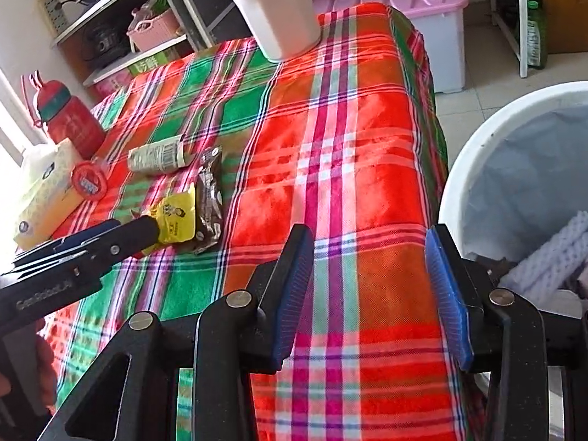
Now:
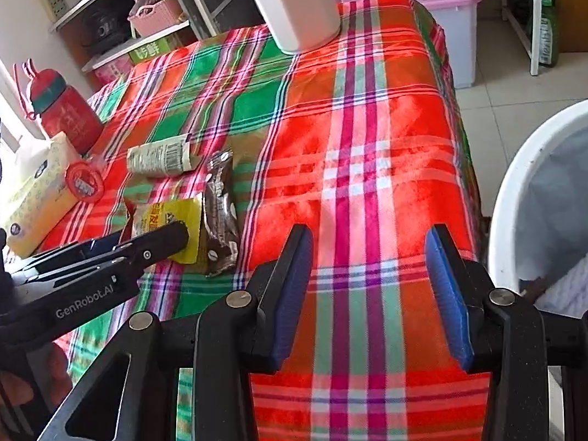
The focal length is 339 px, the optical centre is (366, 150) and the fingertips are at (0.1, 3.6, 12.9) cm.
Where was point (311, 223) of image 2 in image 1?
[284, 205]
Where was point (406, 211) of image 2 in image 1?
[365, 190]
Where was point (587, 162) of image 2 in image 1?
[546, 147]
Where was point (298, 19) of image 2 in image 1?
[281, 30]
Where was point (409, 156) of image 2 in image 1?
[372, 145]
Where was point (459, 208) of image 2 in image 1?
[415, 188]
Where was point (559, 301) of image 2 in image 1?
[522, 280]
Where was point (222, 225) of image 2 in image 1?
[209, 209]
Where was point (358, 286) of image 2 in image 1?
[322, 257]
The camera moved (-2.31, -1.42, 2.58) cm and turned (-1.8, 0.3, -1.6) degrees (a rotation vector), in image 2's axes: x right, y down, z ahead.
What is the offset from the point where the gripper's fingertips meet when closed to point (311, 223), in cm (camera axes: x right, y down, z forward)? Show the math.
Match in image 1: (284, 205)
Lens distortion: small
Without the rotation = (284, 205) rotated by (1.8, -0.3, 1.6) degrees = (281, 192)
Parallax in y = 192 - 223 = -31 px
Pixels from centre = 192 - 150 = 42 px
Depth = (focal length * move down - pixels from centre * move ahead) / parallax = (339 * (-1.42) - 42 * 2.58) / (-31) = (-481.38 - 108.36) / (-31) = -589.74 / (-31) = 19.0 cm
Right of the camera ~ -3.2 cm
Down from the camera ~ 4.2 cm
Offset = (right, down, depth) - fingertips = (-3.2, 4.2, 19.0) - (0.1, 3.6, 12.9) = (-3.3, 0.6, 6.1) cm
Is that point where the fingertips would close? no
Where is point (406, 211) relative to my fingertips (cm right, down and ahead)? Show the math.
Match in image 1: (365, 190)
Lens distortion: small
Without the rotation = (365, 190) rotated by (1.8, -0.3, 1.6) degrees = (362, 179)
Parallax in x = 362 - 406 = -44 px
Pixels from centre = 362 - 366 = -4 px
Depth = (focal length * move right - pixels from centre * move ahead) / parallax = (339 * (-2.31) - (-4) * 2.58) / (-44) = (-783.09 - (-10.32)) / (-44) = -772.77 / (-44) = 17.6 cm
Right of the camera = (x - centre x) * depth / focal length = (406 - 366) * 17.6 / 339 = 2.1 cm
Down from the camera = (y - centre y) * depth / focal length = (211 - 150) * 17.6 / 339 = 3.2 cm
Offset = (right, down, depth) - fingertips = (2.1, 3.2, 17.6) - (0.1, 3.6, 12.9) = (2.0, -0.4, 4.7) cm
Is that point where the fingertips would close? no
